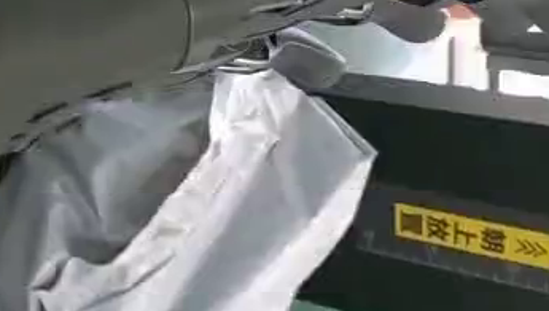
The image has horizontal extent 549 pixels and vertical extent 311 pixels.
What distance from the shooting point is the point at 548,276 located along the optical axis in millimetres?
321

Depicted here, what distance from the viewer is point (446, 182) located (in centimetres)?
34.0

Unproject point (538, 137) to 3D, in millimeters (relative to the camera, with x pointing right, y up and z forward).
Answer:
(120, 9, 300)

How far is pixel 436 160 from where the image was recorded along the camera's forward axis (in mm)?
339

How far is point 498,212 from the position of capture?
1.072 ft

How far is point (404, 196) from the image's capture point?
1.175 feet

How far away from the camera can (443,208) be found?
1.136 ft

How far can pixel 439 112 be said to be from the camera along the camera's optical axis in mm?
328

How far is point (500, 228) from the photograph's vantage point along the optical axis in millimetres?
329

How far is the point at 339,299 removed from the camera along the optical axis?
0.42m
